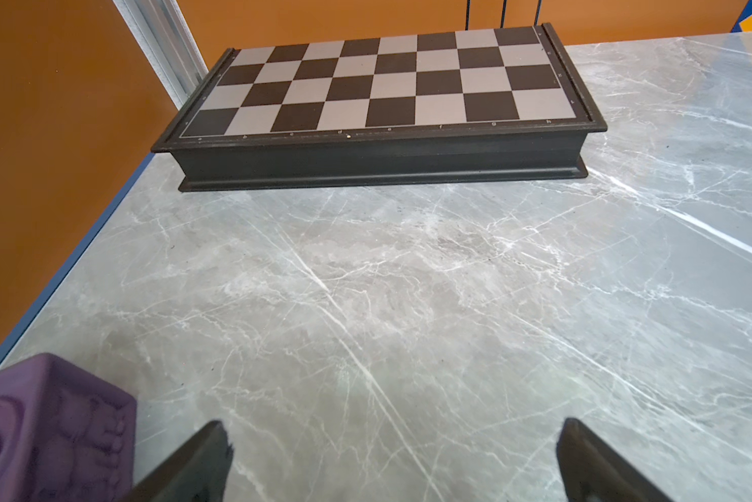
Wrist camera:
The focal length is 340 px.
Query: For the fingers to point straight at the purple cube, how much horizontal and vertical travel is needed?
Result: 5.1 inches left / 0.9 inches down
